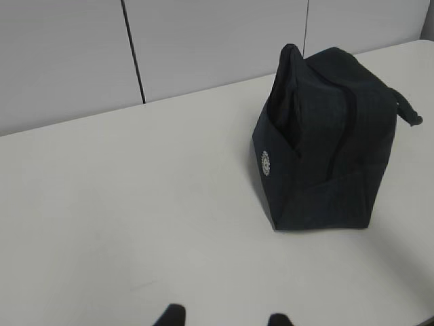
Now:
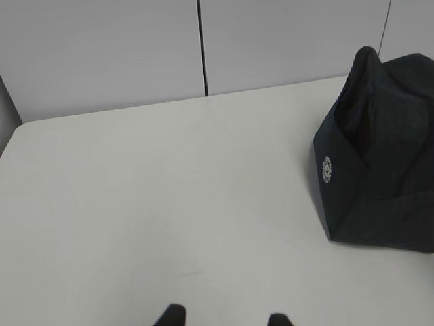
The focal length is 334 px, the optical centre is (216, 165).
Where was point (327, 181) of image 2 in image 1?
[267, 174]
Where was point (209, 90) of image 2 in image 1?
[146, 97]
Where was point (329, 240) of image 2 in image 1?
[274, 229]
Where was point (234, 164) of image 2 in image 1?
[177, 168]
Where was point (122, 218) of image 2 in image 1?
[63, 240]
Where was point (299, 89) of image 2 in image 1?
[234, 89]
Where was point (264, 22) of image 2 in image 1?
[192, 26]
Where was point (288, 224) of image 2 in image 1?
[235, 221]
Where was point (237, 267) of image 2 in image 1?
[189, 271]
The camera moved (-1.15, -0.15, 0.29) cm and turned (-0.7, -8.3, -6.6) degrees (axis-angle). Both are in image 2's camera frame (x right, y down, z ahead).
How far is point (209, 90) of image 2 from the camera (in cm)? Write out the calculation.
In image 1: (146, 97)
Lens distortion: small
Corrected for the turn = (146, 97) rotated by (0.7, 8.3, 6.6) degrees = (203, 89)
Parallax in x = 203 - 209 = -6 px, too small to triangulate
Depth ≈ 64.9 cm
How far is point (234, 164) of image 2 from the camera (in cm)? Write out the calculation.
In image 1: (177, 168)
Lens distortion: small
Corrected for the turn = (177, 168) rotated by (0.7, 8.3, 6.6) degrees = (226, 162)
Parallax in x = 226 - 234 = -8 px, too small to triangulate
Depth ≈ 47.4 cm
